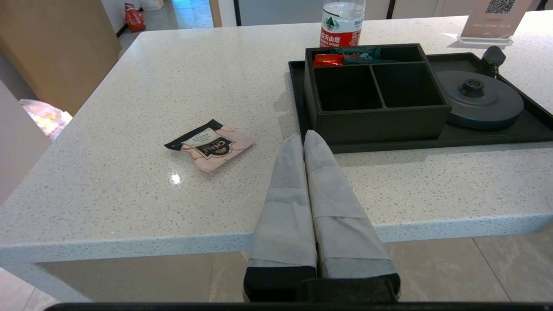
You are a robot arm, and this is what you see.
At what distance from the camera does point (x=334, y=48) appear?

~39.3 centimetres

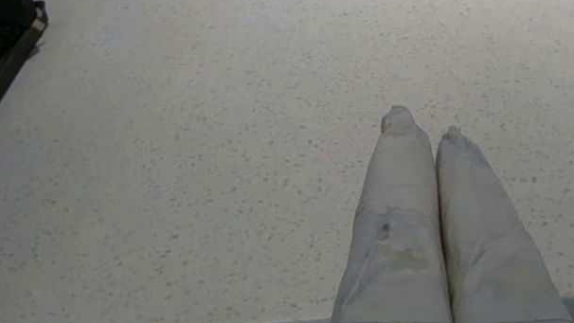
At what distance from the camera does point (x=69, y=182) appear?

~41.9 centimetres

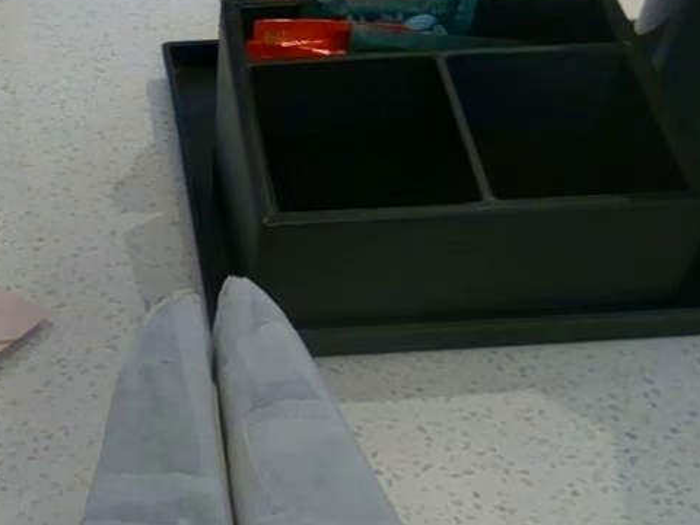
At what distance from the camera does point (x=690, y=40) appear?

~44.4 centimetres

